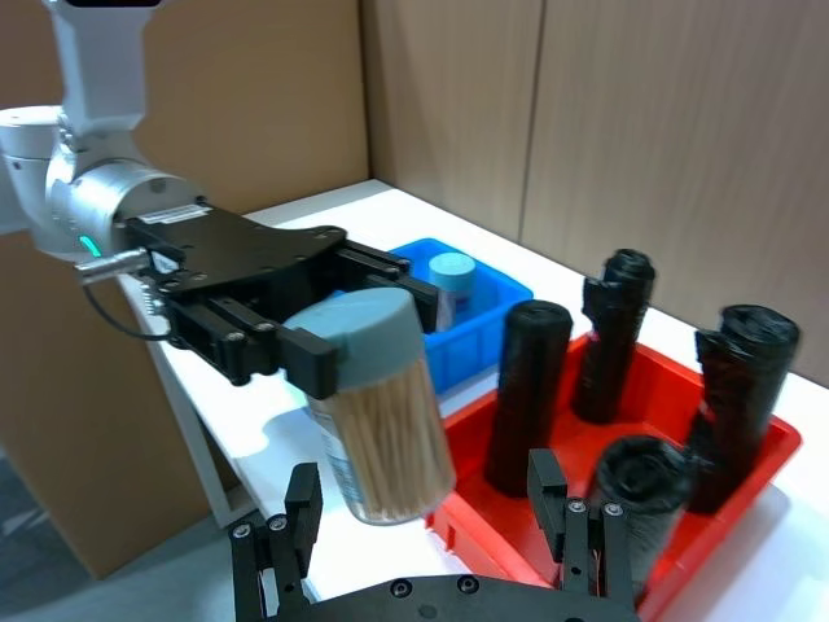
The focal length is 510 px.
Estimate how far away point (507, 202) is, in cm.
75.4
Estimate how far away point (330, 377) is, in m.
0.16
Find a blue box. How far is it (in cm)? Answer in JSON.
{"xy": [459, 353], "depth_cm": 48.5}
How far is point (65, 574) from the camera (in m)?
1.01
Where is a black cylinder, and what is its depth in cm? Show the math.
Position in the image: (536, 336)
Edge pixels: (497, 392), (553, 404)
Size in the image = √((553 − 497)² + (404 − 392)²) = 57 px
Physical size ≈ 3.9 cm
Distance from the camera = focal length × physical size / size in the image = 510 × 3.9 / 57 = 34.9 cm
